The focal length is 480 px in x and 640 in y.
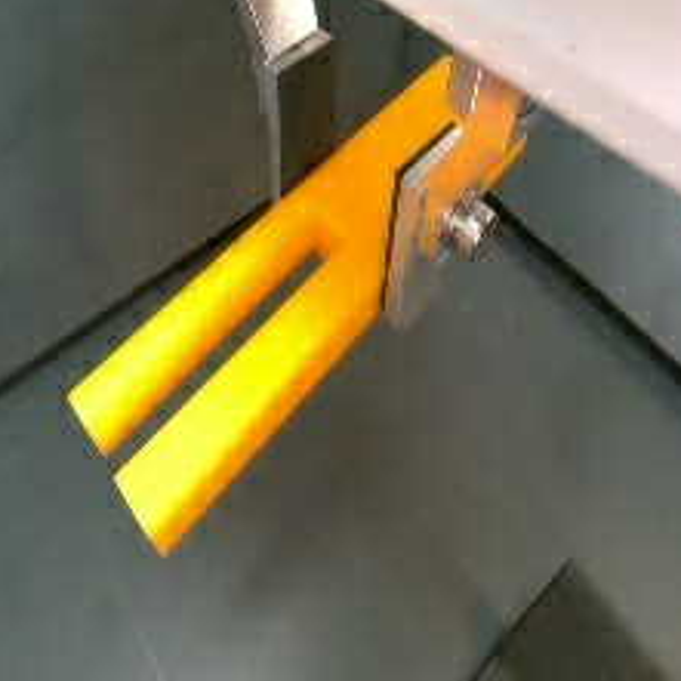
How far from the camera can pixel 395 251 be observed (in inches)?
4.71

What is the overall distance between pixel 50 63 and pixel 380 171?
6.97 inches

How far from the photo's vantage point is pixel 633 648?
160 millimetres

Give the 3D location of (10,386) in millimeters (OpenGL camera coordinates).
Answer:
(-164, -17, -231)

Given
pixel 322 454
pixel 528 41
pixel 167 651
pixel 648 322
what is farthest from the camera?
pixel 648 322

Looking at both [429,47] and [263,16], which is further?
[429,47]

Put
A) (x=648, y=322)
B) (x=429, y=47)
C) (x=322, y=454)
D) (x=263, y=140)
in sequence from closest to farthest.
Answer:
1. (x=322, y=454)
2. (x=648, y=322)
3. (x=263, y=140)
4. (x=429, y=47)

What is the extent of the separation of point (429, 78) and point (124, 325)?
0.177 metres

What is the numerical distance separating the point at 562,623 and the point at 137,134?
0.823ft

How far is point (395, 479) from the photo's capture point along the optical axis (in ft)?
0.725

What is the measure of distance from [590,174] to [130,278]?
9.86 inches

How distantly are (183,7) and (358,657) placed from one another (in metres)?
0.251

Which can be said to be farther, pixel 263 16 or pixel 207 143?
pixel 207 143

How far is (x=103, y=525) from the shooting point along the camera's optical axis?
8.06 inches

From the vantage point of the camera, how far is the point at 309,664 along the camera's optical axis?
0.186 metres

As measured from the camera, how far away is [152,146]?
0.817 feet

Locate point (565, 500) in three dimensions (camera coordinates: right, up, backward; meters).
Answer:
(0.101, -0.054, -0.221)

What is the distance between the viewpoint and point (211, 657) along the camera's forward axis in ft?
0.607

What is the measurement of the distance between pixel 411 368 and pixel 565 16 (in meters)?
0.190

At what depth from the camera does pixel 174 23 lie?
0.249 meters

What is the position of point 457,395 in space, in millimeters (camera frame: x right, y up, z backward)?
(58, -21, -242)

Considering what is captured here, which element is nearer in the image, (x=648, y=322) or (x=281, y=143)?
(x=281, y=143)

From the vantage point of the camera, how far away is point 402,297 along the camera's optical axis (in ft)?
0.416
